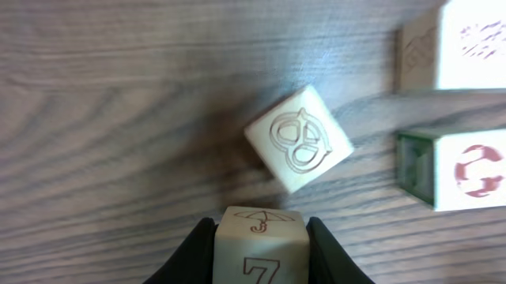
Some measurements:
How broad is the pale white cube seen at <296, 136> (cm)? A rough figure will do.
3 cm.
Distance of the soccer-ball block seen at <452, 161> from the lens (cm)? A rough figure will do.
9 cm.
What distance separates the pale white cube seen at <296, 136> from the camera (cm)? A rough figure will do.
9 cm.
